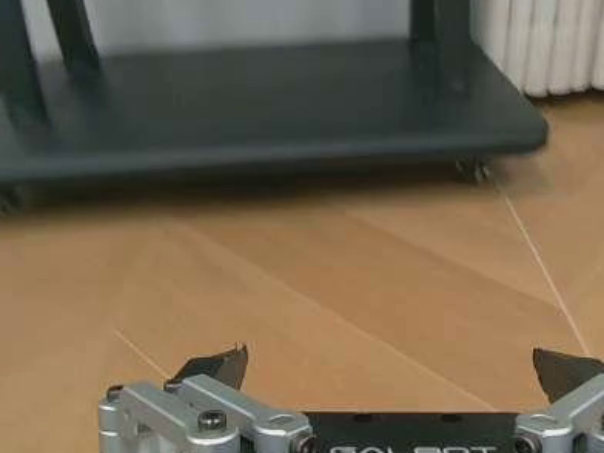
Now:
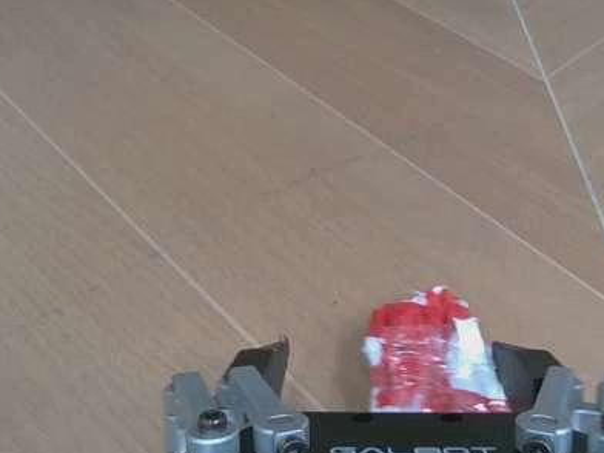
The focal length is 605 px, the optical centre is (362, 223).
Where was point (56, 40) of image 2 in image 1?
[192, 323]
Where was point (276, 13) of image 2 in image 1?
[348, 276]
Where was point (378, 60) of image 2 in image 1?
[431, 306]
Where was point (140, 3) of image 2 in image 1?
[247, 283]
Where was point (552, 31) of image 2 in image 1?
[563, 258]
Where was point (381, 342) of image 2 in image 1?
out of view
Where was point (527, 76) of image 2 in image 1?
[549, 302]
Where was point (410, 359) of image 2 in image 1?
out of view
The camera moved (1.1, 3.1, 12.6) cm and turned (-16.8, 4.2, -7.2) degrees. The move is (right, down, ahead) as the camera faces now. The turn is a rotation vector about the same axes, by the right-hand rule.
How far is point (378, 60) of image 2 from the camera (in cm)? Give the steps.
Same point in image 1: (431, 306)
Lens distortion: small
Corrected for the turn = (431, 306) rotated by (16.8, -4.2, 7.2) degrees = (387, 133)
Disparity in y = 133 − 60 = 73 px
Pixels from centre = 133 − 223 = -90 px
Depth = (focal length × move down − pixels from centre × move ahead) / disparity = (605 × 3.1 − (-90) × 12.6) / 73 = (1875.5 − (-1134)) / 73 = 3009.5 / 73 = 41.2 cm
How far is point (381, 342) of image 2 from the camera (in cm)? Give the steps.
Same point in image 1: out of view, so can't triangulate
Depth ≈ 22.7 cm
